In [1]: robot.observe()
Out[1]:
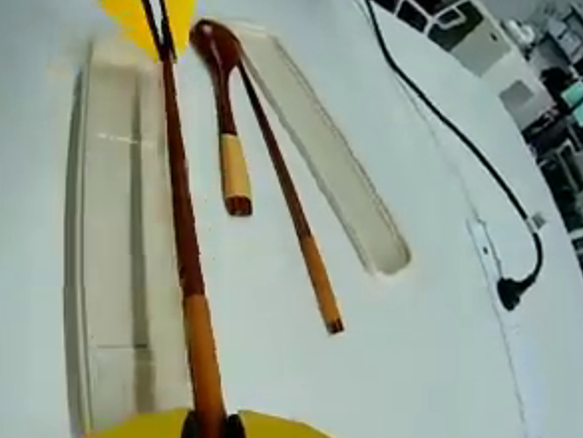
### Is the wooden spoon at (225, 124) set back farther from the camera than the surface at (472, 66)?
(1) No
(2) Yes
1

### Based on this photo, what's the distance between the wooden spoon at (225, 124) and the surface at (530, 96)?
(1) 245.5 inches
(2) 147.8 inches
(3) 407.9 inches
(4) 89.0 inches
2

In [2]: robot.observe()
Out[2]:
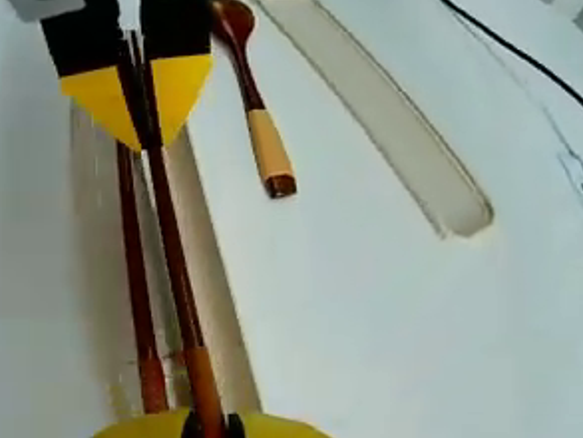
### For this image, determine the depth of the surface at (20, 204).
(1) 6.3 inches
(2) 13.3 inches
1

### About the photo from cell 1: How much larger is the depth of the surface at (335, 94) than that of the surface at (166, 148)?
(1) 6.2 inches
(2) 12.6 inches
1

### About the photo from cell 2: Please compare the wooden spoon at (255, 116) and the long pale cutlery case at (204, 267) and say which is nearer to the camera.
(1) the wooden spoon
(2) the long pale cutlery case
2

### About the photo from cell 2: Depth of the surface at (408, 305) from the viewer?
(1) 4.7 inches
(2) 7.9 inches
2

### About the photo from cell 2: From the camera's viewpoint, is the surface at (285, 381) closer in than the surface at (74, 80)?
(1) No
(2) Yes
1

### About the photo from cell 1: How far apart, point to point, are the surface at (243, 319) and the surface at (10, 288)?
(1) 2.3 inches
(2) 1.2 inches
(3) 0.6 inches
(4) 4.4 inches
4

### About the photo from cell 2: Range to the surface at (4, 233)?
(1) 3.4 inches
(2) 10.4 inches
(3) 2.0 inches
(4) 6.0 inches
4

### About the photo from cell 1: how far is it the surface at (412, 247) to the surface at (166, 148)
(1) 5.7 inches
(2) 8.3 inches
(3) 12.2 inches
2

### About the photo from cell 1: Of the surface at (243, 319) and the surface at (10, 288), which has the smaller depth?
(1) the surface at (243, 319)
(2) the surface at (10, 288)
2

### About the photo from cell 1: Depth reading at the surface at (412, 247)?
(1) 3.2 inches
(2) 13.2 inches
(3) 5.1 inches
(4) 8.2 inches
2

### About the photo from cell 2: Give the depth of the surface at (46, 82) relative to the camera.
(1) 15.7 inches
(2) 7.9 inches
2

